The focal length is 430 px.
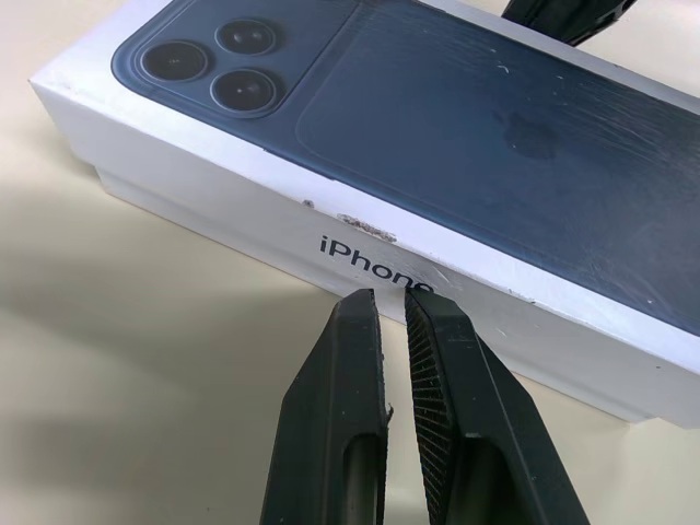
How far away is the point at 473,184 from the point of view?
99 mm

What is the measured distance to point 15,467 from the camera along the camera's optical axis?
9.2 centimetres

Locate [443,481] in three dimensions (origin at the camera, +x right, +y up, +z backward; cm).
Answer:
(1.4, -3.2, -6.3)

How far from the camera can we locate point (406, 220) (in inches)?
3.55

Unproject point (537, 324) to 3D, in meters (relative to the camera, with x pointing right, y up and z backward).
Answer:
(0.040, -0.013, -0.093)

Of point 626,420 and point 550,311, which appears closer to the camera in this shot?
point 550,311

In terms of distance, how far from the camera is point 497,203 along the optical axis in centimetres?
9.7

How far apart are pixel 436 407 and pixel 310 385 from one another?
2.0 cm

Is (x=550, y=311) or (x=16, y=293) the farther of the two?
(x=16, y=293)

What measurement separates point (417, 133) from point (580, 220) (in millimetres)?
43

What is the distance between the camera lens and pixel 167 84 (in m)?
0.098

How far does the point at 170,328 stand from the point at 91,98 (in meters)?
0.057

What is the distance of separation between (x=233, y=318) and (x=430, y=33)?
0.099 meters

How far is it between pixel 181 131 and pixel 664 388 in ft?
0.391

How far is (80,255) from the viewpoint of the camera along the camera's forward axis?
0.392 feet

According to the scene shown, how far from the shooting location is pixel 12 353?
104 millimetres

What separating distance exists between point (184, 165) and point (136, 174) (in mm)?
22

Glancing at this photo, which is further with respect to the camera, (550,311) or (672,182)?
(672,182)

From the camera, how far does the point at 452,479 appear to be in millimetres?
62

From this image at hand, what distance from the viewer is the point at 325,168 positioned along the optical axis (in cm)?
9.4

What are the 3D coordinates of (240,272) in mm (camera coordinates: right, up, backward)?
(-32, -2, -124)
